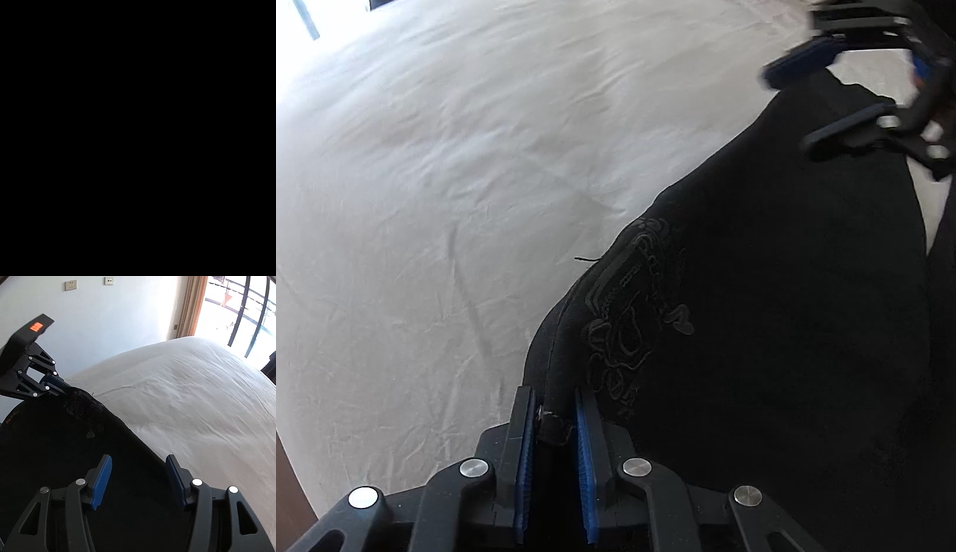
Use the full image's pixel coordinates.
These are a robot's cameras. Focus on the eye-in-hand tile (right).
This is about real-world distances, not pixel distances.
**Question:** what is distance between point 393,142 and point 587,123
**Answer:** About 19.1 cm, straight-line.

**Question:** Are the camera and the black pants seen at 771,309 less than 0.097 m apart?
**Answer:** no

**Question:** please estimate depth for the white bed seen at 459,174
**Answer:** Somewhere near 26.1 cm.

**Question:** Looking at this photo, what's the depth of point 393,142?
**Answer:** I'd say 28.9 cm.

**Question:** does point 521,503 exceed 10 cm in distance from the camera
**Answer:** no

